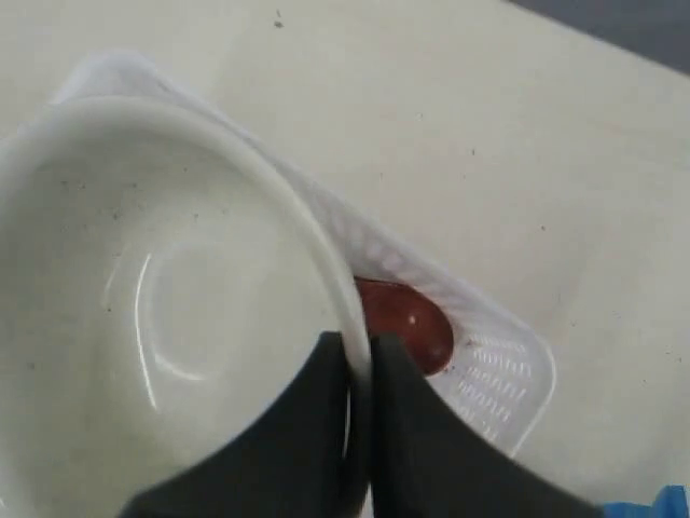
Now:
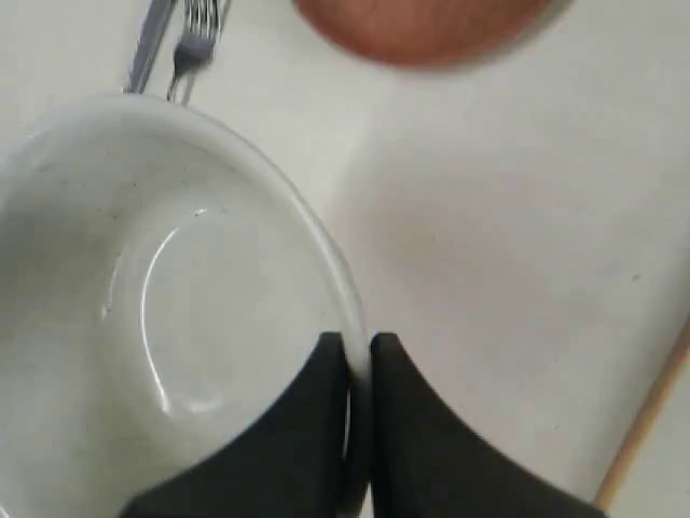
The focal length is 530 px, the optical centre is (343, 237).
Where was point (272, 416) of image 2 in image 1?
on the gripper
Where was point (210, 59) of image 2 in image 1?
out of view
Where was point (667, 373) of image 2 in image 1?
out of view
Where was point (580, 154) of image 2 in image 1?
out of view
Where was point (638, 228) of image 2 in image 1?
out of view
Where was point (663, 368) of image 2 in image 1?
out of view
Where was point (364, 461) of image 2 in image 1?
on the gripper
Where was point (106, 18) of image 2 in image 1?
out of view
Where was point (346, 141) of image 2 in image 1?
out of view
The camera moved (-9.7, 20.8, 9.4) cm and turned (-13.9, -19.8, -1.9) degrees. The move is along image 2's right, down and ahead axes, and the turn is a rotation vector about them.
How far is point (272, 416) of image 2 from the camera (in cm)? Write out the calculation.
Same point in image 1: it moves with the camera, so can't triangulate
Depth by eye ≈ 8.0 cm
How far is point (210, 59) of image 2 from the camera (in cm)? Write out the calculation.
Same point in image 1: out of view, so can't triangulate
Depth by eye ≈ 30.3 cm
